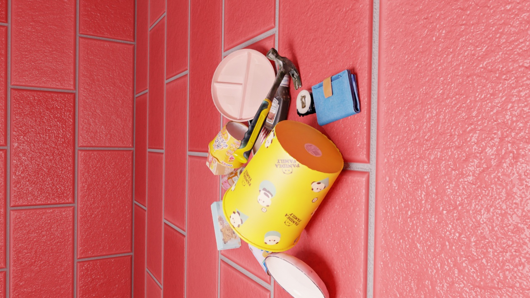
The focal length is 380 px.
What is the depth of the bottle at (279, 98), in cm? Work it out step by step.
Edges: (289, 75), (269, 130)
Real span ≈ 17.1 cm
Apparent span = √((289 − 269)² + (130 − 75)²) = 59 px
Depth = focal length × real span / apparent span = 380 × 17.1 / 59 = 110.1 cm
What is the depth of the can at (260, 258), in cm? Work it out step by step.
Edges: (248, 244), (270, 275)
Real span ≈ 11.6 cm
Apparent span = √((270 − 248)² + (275 − 244)²) = 38 px
Depth = focal length × real span / apparent span = 380 × 11.6 / 38 = 116.0 cm
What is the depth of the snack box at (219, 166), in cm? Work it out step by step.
Edges: (208, 153), (234, 170)
Real span ≈ 11.6 cm
Apparent span = √((234 − 208)² + (170 − 153)²) = 31 px
Depth = focal length × real span / apparent span = 380 × 11.6 / 31 = 142.2 cm
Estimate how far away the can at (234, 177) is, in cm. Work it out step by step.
Edges: (221, 186), (245, 166)
Real span ≈ 10.7 cm
Apparent span = √((245 − 221)² + (186 − 166)²) = 31 px
Depth = focal length × real span / apparent span = 380 × 10.7 / 31 = 131.2 cm
